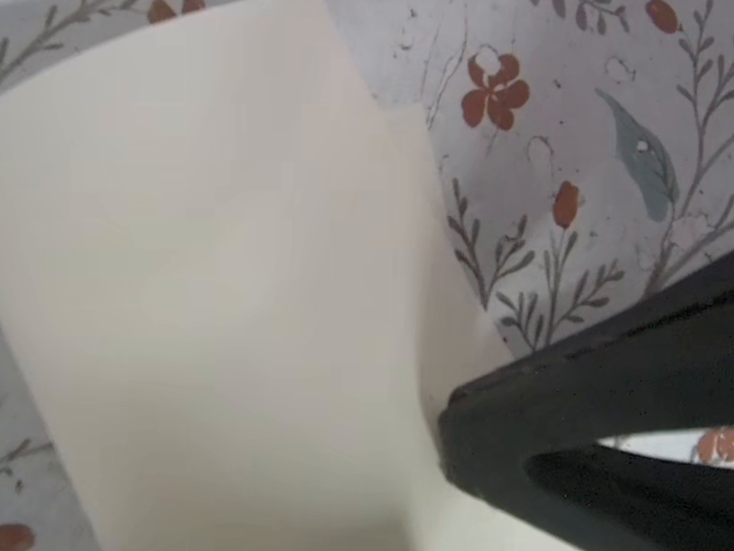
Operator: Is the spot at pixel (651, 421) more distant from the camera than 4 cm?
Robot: Yes
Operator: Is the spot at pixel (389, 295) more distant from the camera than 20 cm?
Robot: No
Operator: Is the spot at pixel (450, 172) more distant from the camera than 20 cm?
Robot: No
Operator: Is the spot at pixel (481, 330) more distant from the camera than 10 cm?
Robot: Yes
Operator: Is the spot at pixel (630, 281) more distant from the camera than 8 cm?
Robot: Yes
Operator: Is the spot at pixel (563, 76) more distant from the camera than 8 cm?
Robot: Yes
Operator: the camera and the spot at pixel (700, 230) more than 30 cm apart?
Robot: No
